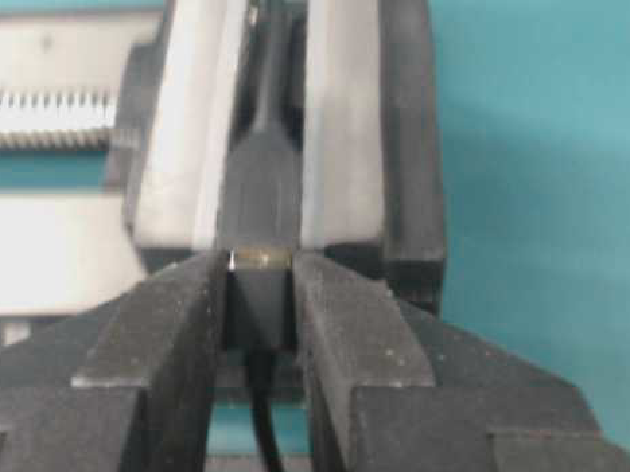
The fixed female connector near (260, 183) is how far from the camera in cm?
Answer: roughly 19.3 cm
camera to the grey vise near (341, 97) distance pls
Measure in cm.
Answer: roughly 20.7 cm
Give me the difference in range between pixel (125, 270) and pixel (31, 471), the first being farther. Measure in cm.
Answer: roughly 14.5 cm
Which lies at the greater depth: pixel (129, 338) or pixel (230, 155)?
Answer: pixel (230, 155)
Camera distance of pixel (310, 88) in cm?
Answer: roughly 20.9 cm
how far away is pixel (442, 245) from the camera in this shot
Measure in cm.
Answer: roughly 19.0 cm
